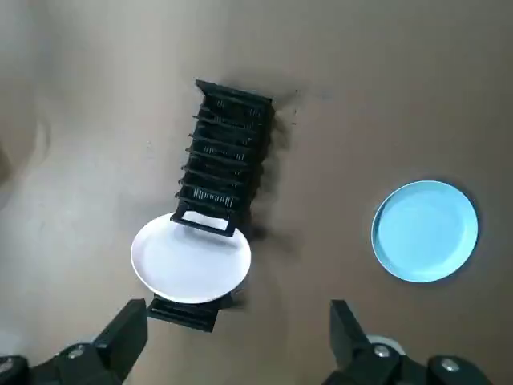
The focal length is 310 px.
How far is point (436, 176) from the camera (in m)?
0.541
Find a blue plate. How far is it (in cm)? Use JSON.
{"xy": [425, 224], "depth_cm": 55.2}
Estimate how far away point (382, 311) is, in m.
0.584
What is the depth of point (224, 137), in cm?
51.4
